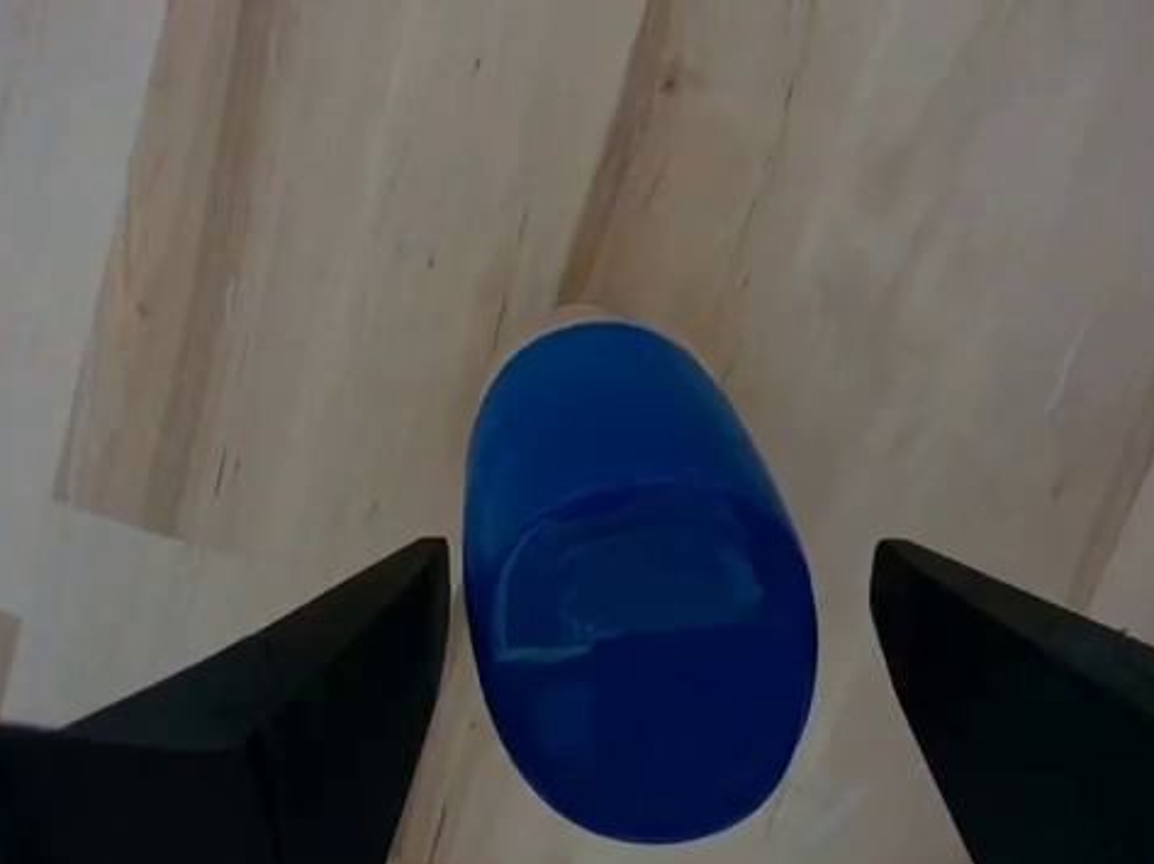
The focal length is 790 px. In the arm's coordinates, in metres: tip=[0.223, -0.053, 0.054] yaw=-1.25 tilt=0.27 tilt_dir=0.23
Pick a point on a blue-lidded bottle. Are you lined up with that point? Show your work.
Blue-lidded bottle: pixel (636, 619)
Going straight down, the gripper lands at: (674, 583)
Gap right in the picture ≈ -0.007 m
Gap up in the picture ≈ 0.003 m
Picture right, in the arm's axes = (cos(yaw), sin(yaw)) = (cos(-1.25), sin(-1.25)) = (0.315, -0.949)
Picture up, in the arm's axes = (-sin(yaw), cos(yaw)) = (0.949, 0.315)
Move = gap right · picture right + gap up · picture up = -0.007 · (0.315, -0.949) + 0.003 · (0.949, 0.315) = (0.001, 0.008) m
New position = tip + move = (0.223, -0.053) + (0.001, 0.008) = (0.224, -0.045) m
Distance to move = √(0.001² + 0.008²) = 0.008 m
Lined up (within 0.02 m)? 0.008 < 0.02, so yes
